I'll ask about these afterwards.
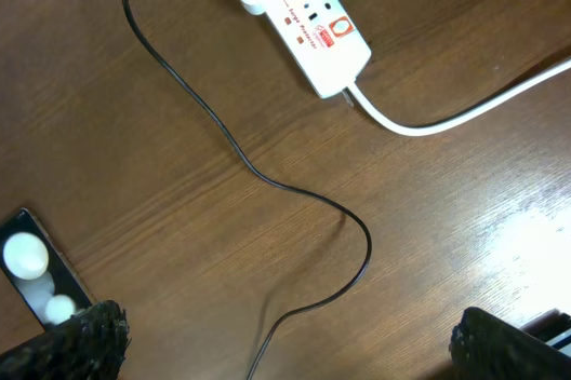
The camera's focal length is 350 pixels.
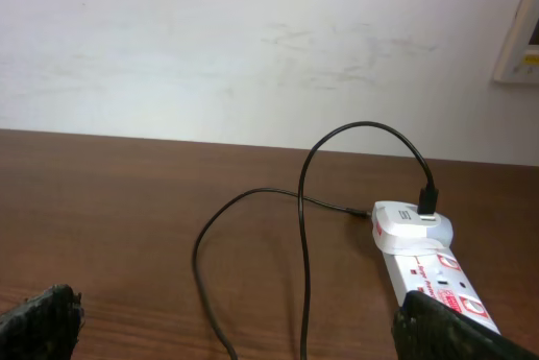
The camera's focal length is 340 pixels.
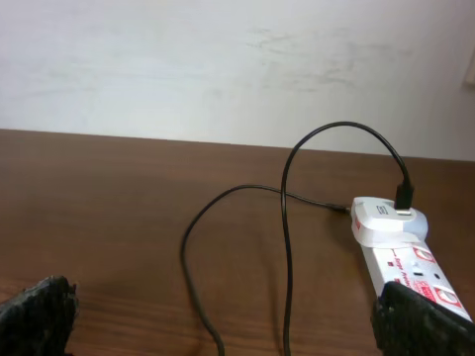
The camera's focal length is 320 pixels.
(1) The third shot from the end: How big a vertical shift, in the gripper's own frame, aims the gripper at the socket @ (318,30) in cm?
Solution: 7.4 centimeters up
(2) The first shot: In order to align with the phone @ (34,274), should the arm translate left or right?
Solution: Left
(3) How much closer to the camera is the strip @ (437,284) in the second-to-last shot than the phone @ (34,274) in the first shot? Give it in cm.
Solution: 10.5 centimeters
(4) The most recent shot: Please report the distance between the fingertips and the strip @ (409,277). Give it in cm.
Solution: 27.5 centimeters
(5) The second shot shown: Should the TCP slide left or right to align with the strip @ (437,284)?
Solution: Right
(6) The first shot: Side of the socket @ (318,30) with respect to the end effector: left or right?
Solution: Right
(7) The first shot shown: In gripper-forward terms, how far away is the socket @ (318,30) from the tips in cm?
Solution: 30.6 centimeters
